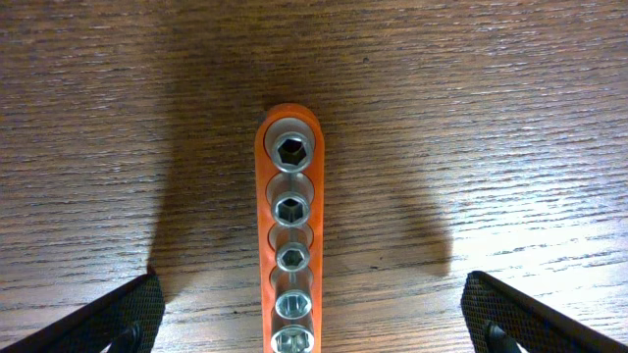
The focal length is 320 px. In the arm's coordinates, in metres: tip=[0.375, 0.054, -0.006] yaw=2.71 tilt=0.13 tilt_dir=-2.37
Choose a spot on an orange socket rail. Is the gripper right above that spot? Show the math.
Orange socket rail: pixel (285, 111)
Going straight down, the gripper lands at: (311, 289)
Offset right in the image ≈ -0.007 m
Offset up in the image ≈ 0.053 m
Image right, in the arm's axes = (cos(yaw), sin(yaw)) = (cos(2.71), sin(2.71)) = (-0.908, 0.418)
Image up, in the arm's axes = (-sin(yaw), cos(yaw)) = (-0.418, -0.908)
Move = offset right × image right + offset up × image up = -0.007 × (-0.908, 0.418) + 0.053 × (-0.418, -0.908) = (-0.016, -0.051) m
New position = tip + move = (0.375, 0.054) + (-0.016, -0.051) = (0.359, 0.003) m
Length of the move = √((-0.016)² + (-0.051)²) = 0.053 m
Lined up (within 0.02 m)? 0.053 ≥ 0.02, so no
